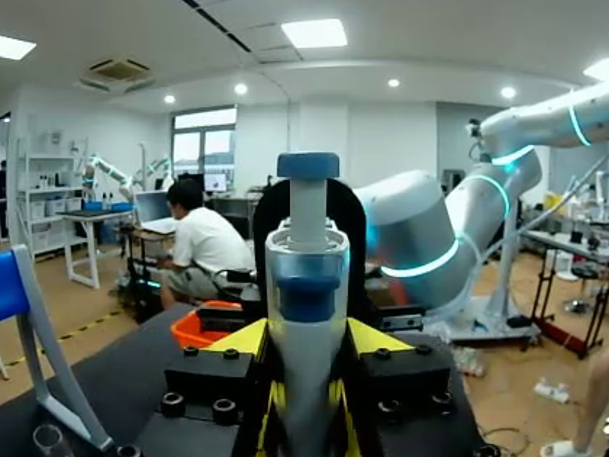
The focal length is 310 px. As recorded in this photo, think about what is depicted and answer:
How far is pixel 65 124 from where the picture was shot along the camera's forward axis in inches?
138.02

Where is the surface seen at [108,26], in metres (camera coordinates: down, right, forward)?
(-1.903, -1.919, 2.039)

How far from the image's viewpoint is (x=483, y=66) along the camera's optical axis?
3030 mm

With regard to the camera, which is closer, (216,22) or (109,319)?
(109,319)

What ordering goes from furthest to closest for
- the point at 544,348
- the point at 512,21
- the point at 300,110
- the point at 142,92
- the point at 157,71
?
the point at 300,110 > the point at 142,92 > the point at 157,71 > the point at 512,21 > the point at 544,348

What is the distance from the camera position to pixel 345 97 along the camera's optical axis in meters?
4.919

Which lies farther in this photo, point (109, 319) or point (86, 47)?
point (86, 47)

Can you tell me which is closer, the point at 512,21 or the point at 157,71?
the point at 512,21

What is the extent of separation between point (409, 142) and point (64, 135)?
5690 millimetres

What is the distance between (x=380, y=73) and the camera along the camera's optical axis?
3.653m

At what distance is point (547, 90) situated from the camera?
312.3cm

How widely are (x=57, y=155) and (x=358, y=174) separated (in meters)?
4.913

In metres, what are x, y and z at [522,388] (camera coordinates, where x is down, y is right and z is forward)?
(0.947, 1.240, 1.261)

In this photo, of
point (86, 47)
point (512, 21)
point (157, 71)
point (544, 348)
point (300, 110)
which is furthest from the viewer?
point (300, 110)

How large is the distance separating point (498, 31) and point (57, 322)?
4733 mm

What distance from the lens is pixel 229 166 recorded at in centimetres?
547.7

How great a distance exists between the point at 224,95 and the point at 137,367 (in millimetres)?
4987

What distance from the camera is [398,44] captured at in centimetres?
289.9

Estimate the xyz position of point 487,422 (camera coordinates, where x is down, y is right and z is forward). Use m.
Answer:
(0.970, 0.883, 1.082)

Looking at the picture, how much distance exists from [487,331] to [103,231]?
5227 mm

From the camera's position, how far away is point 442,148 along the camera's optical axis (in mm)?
4817

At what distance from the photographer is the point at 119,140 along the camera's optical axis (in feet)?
15.425

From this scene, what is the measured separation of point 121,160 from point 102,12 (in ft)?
11.315
